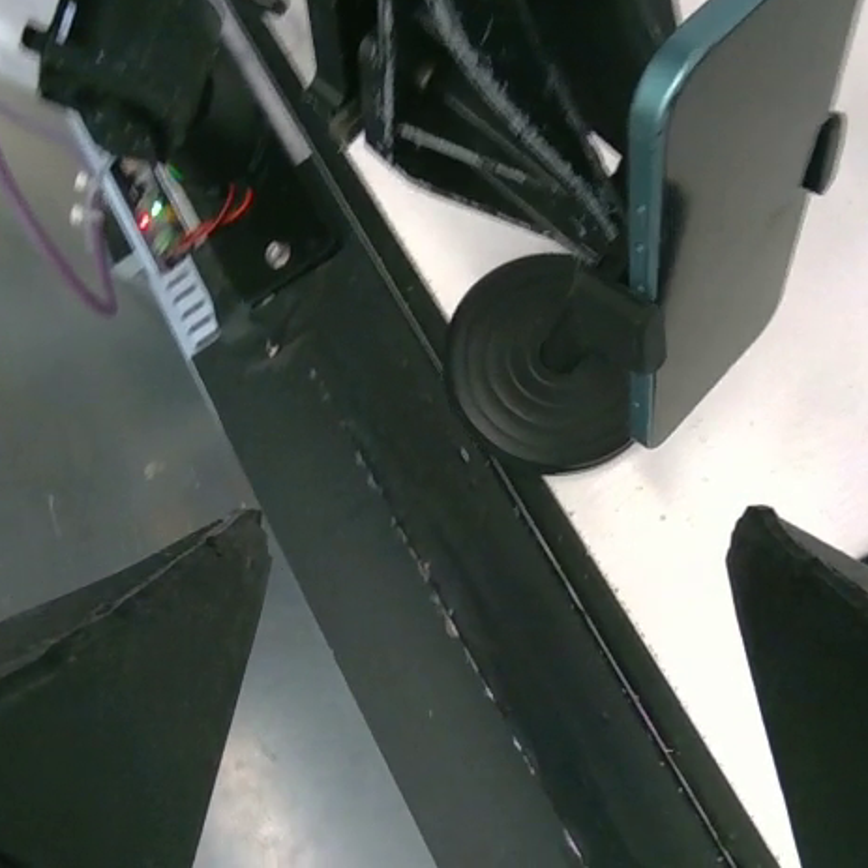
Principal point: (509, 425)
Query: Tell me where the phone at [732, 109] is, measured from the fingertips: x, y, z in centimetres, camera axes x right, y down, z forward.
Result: (4.5, -7.9, 0.7)
